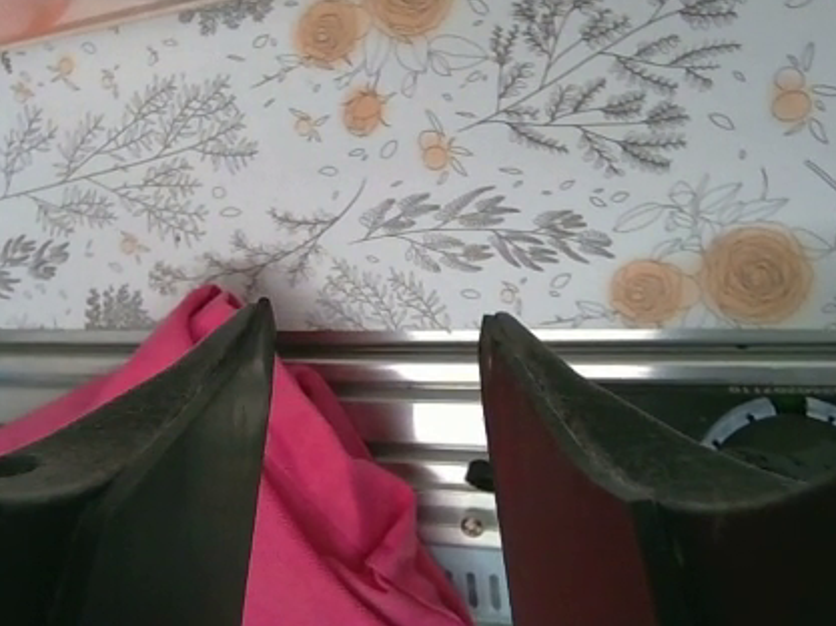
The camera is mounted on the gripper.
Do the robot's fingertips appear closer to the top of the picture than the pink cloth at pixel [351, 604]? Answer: Yes.
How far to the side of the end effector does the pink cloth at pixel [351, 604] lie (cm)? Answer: 1.2 cm to the left.
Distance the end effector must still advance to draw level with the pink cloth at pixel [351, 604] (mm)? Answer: 9 mm.
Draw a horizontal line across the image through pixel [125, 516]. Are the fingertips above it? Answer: Yes.
